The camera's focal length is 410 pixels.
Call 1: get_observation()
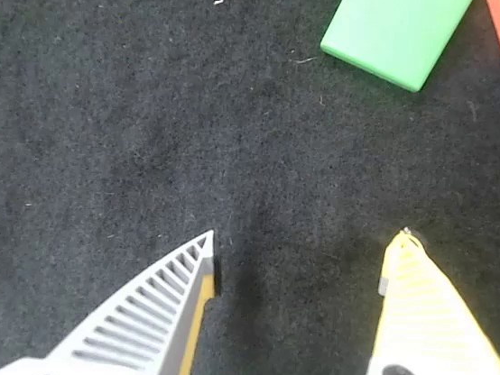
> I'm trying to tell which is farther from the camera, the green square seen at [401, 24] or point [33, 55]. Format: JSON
{"value": "point [33, 55]"}
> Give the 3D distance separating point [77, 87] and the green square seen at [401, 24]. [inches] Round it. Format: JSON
{"value_in": 4}
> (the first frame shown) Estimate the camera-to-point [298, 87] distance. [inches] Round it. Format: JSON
{"value_in": 5}
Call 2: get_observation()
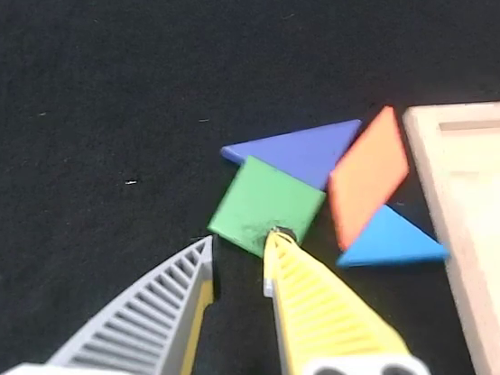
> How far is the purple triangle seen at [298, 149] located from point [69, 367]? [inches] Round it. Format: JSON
{"value_in": 5}
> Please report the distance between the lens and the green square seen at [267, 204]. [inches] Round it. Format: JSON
{"value_in": 6}
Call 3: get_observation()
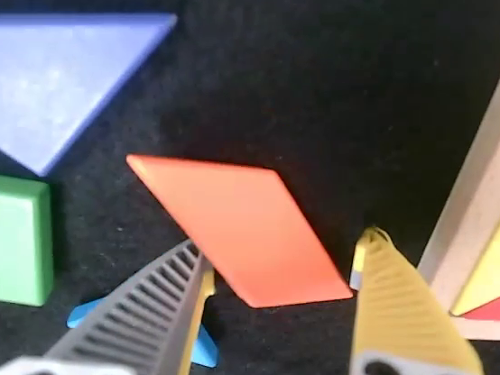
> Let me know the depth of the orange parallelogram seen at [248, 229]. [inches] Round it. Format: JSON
{"value_in": 4}
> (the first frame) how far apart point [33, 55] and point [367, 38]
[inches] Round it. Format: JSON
{"value_in": 5}
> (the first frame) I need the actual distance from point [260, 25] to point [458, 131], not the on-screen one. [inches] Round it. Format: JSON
{"value_in": 3}
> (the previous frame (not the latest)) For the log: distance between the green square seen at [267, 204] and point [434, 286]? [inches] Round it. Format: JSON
{"value_in": 3}
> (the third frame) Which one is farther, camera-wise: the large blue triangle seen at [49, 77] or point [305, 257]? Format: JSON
{"value": "point [305, 257]"}
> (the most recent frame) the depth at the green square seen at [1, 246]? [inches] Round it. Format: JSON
{"value_in": 4}
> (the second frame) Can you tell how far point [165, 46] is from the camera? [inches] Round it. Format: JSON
{"value_in": 8}
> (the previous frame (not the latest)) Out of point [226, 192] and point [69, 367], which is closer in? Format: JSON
{"value": "point [69, 367]"}
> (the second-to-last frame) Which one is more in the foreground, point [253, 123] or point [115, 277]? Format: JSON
{"value": "point [115, 277]"}
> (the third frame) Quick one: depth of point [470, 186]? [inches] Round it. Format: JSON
{"value_in": 4}
